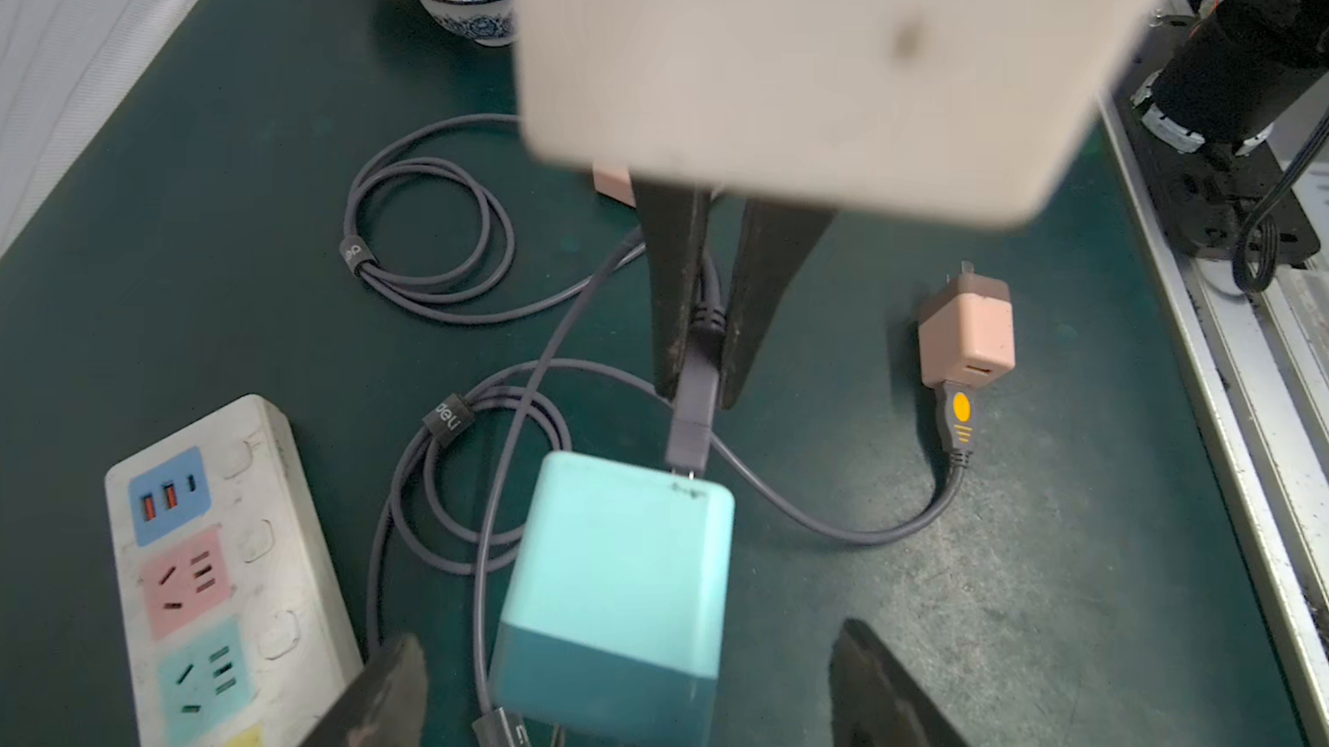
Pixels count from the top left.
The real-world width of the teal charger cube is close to 3.9 centimetres.
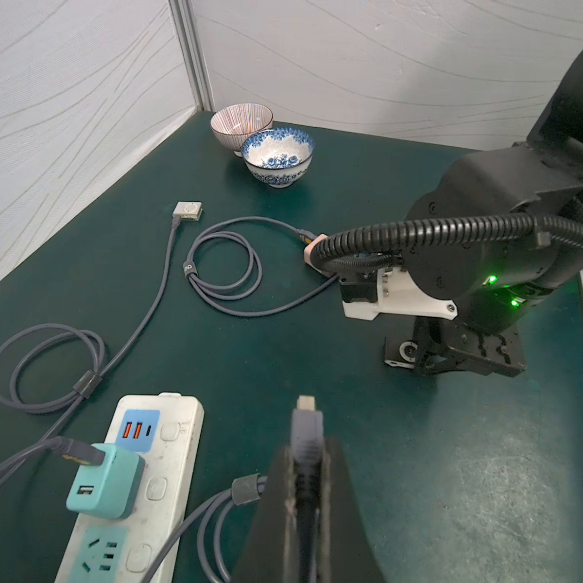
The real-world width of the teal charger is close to 4.6 centimetres.
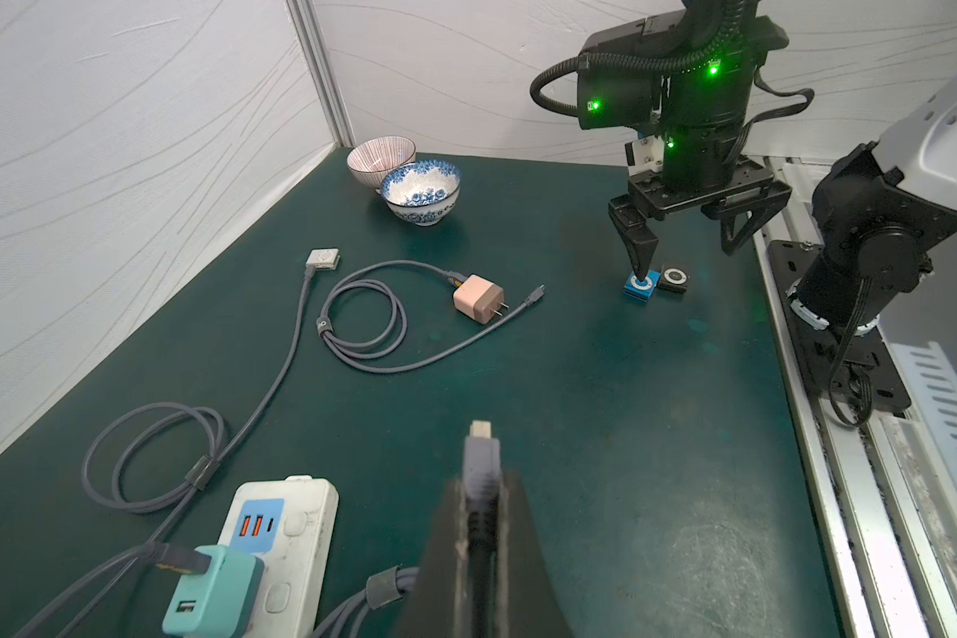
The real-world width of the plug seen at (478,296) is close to 5.1 centimetres.
